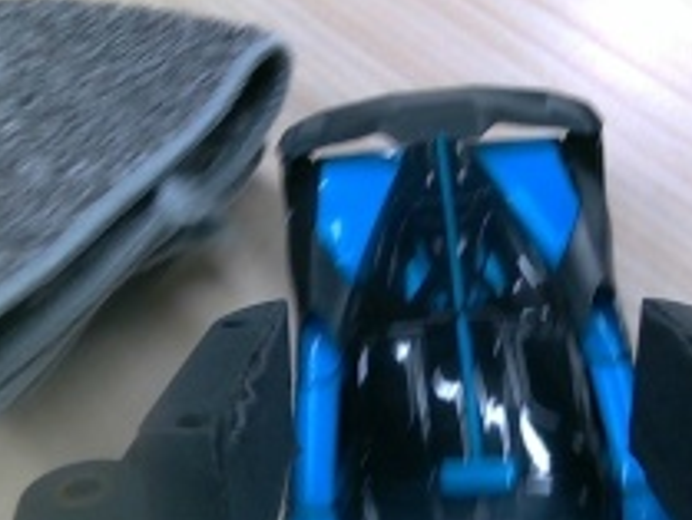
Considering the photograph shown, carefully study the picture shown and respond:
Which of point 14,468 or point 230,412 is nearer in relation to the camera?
point 230,412

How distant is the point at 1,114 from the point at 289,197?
6.3 centimetres

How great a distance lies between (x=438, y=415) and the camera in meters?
0.11

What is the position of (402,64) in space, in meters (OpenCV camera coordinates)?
(0.017, -0.058, 0.220)

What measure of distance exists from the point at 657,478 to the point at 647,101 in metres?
0.14

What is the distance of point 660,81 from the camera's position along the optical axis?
0.20m

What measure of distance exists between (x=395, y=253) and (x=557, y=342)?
36 mm

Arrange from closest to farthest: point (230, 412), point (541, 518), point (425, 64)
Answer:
point (230, 412) < point (541, 518) < point (425, 64)

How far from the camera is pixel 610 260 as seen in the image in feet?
0.45

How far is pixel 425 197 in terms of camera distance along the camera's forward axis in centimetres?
14.6

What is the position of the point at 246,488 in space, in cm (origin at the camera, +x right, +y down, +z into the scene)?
(-1.0, 2.3, 7.2)

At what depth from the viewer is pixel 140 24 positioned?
170 millimetres

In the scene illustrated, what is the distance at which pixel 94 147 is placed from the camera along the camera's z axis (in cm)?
14.8

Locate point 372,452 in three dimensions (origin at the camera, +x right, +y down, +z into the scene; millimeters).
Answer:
(4, 31, 116)

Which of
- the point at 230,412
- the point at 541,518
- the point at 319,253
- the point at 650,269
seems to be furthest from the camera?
the point at 650,269

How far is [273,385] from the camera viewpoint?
8.2 centimetres

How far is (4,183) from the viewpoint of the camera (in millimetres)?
147

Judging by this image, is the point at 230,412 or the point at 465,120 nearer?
the point at 230,412

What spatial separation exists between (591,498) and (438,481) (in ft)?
0.08

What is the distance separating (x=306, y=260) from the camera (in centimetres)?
14.4

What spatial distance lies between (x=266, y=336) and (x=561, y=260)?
0.236 feet

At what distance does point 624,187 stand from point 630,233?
0.01 meters

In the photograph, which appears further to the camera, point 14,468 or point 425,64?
point 425,64
